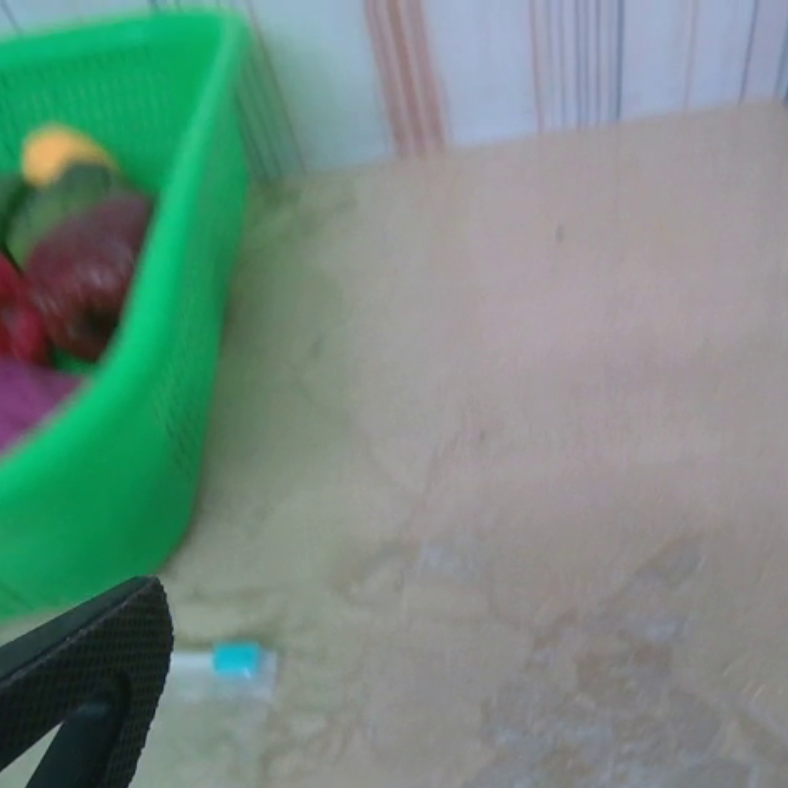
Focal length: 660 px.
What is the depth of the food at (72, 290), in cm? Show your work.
True size: about 6.5 cm
Edges: (55, 345), (102, 200)
Size in the image = sqrt((102 - 55)^2 + (345 - 200)^2) = 152 px
Depth = focal length * true size / size in the image = 660 * 6.5 / 152 = 28.2 cm
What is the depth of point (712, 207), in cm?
35.6
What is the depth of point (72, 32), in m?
0.393
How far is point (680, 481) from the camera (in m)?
0.240
